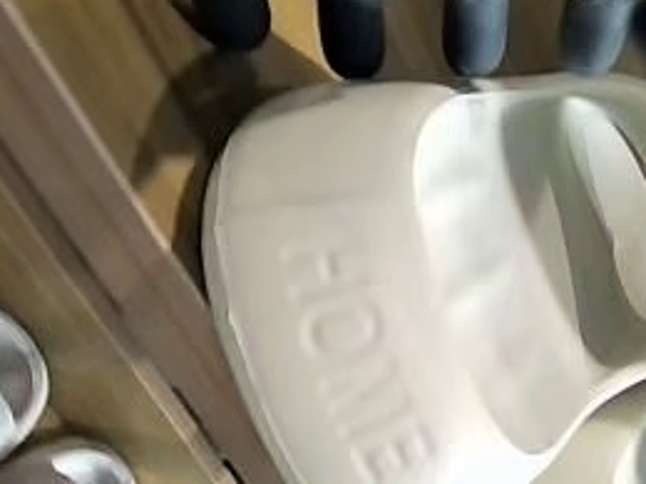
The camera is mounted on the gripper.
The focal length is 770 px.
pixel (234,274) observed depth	148mm
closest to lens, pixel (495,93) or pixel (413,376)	pixel (413,376)
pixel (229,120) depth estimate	170mm
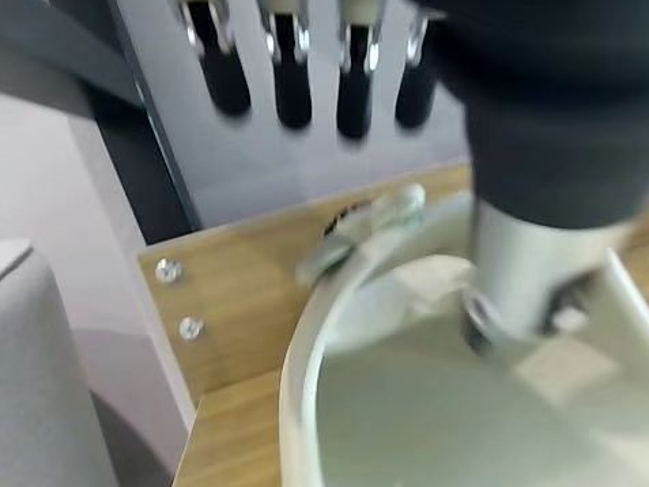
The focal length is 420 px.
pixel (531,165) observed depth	75mm
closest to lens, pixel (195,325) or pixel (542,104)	pixel (542,104)
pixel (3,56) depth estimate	141mm
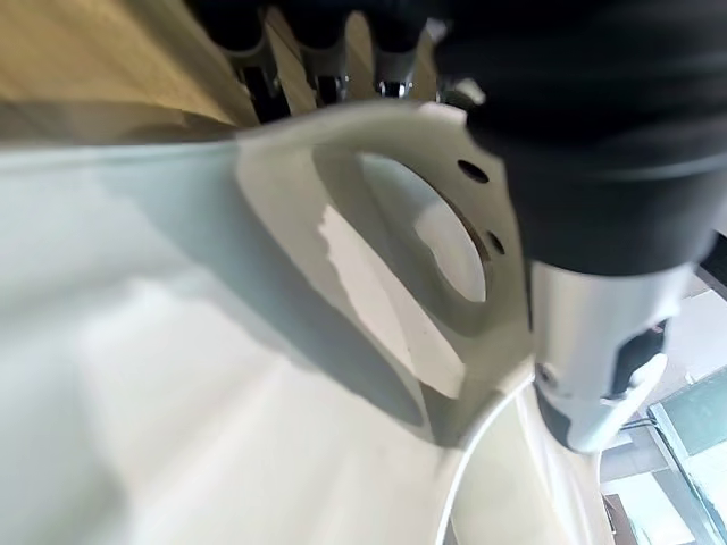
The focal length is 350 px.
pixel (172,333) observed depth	142mm
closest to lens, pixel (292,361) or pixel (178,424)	pixel (178,424)
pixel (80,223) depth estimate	137mm
